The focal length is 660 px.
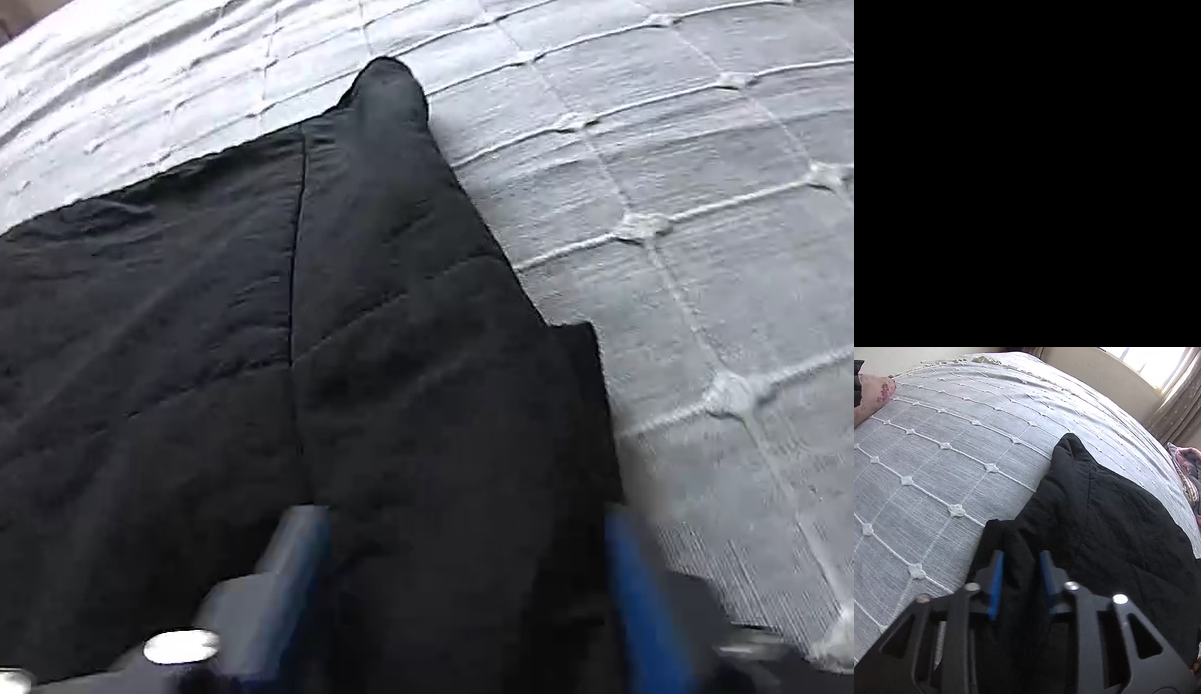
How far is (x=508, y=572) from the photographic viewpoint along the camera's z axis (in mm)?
117

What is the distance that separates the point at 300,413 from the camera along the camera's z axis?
0.157m

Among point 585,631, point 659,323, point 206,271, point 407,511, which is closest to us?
point 585,631

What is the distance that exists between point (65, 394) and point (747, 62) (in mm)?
282

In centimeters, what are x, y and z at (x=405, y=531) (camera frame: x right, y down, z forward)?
(-0.4, 3.7, 13.0)

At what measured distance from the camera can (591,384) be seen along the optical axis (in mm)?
149

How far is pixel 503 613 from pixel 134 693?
0.067m

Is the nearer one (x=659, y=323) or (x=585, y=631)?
(x=585, y=631)

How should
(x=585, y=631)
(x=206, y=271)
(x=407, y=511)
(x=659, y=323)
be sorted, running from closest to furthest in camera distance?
(x=585, y=631)
(x=407, y=511)
(x=659, y=323)
(x=206, y=271)

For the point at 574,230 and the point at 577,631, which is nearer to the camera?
the point at 577,631

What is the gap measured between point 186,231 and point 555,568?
0.184 meters

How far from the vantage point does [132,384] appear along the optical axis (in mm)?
187

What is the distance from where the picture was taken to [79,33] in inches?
29.58

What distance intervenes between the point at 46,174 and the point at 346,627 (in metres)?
0.426

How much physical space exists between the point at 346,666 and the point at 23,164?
50.5 cm

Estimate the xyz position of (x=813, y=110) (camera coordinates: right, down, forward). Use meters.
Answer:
(0.137, -0.085, 0.197)

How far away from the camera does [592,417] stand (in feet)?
0.465

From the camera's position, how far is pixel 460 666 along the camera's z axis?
108 mm

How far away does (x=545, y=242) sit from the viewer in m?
0.195

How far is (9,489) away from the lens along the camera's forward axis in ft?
0.580

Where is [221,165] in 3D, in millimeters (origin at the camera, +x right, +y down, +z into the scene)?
(-85, -74, 256)

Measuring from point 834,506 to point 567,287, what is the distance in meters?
0.094
